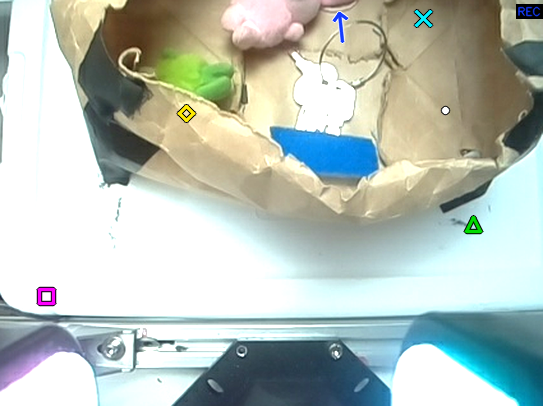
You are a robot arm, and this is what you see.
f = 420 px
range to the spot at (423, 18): 31.6 centimeters.
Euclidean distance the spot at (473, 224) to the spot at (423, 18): 15.4 centimeters.
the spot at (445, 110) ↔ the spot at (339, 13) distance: 10.6 centimeters.
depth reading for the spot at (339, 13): 31.8 centimeters.
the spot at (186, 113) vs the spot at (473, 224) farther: The spot at (473, 224).
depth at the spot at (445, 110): 31.2 centimeters.
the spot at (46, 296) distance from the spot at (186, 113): 18.6 centimeters.
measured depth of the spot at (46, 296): 27.7 centimeters.
